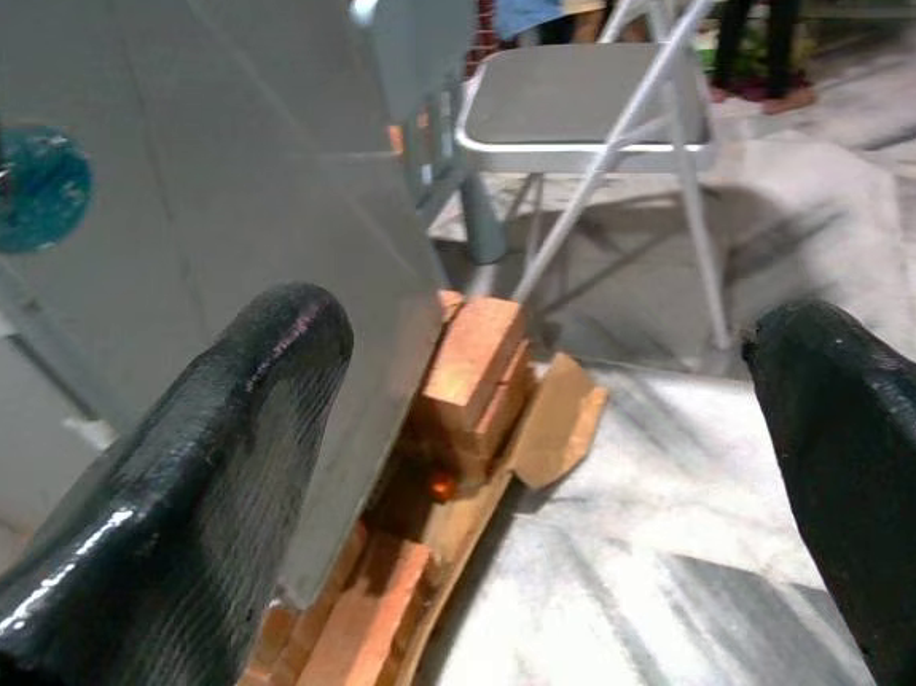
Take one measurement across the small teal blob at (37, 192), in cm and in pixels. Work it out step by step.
Physical size ~ 6.9 cm
Opposite edges: (37, 126), (37, 250)
Size in pixels = 250 - 126 = 124 px
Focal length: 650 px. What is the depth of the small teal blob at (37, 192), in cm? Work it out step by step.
Distance = focal length * physical size / size in pixels = 650 * 6.9 / 124 = 36.2 cm
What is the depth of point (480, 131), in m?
0.950
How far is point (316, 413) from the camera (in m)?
0.090
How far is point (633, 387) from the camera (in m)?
1.061
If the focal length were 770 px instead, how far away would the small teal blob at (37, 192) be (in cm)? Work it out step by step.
Distance = focal length * physical size / size in pixels = 770 * 6.9 / 124 = 42.8 cm
